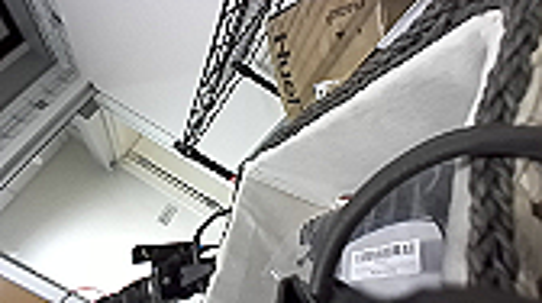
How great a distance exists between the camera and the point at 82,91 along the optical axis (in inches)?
59.43

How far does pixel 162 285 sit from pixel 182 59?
2.726 feet

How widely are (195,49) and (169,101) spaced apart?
0.402 metres

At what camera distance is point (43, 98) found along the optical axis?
4.698ft

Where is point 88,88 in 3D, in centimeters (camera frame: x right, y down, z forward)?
(-94.8, -35.6, 152.3)

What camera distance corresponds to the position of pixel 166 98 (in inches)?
50.25

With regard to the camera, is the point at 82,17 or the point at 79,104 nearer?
the point at 82,17

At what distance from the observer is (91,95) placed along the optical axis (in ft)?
5.015

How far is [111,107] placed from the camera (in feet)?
5.152

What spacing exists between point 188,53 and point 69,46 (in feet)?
2.296

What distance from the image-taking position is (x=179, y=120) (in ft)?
4.559

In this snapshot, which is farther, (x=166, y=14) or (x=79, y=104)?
(x=79, y=104)

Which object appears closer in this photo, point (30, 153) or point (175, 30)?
point (175, 30)

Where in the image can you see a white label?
[388, 262]

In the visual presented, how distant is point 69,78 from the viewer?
1505 millimetres

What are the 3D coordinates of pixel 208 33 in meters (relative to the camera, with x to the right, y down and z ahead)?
(-0.172, -0.376, 0.878)

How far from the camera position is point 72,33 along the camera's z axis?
1181 mm

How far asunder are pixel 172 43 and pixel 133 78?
15.34 inches
